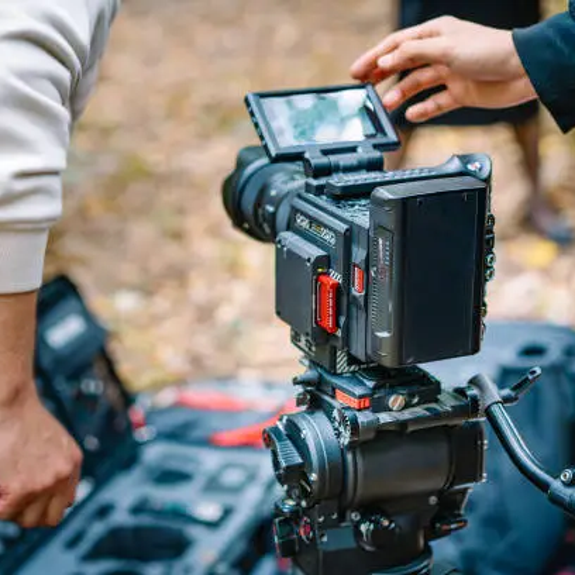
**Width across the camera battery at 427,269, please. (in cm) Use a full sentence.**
To fit around the camera battery at 427,269, the fingers should spread 8.7 cm.

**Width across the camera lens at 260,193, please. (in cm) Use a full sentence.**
To fit around the camera lens at 260,193, the fingers should spread 8.2 cm.

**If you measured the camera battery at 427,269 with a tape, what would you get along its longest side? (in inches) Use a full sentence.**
Tip to tip, the camera battery at 427,269 measures about 5.6 in.

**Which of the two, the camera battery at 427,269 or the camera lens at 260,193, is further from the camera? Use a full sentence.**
Of the camera battery at 427,269 and the camera lens at 260,193, the more remote from the camera is the camera lens.

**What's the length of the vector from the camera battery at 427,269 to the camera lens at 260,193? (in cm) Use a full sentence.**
A straight line from the camera battery at 427,269 to the camera lens at 260,193 would be 28.2 cm long.

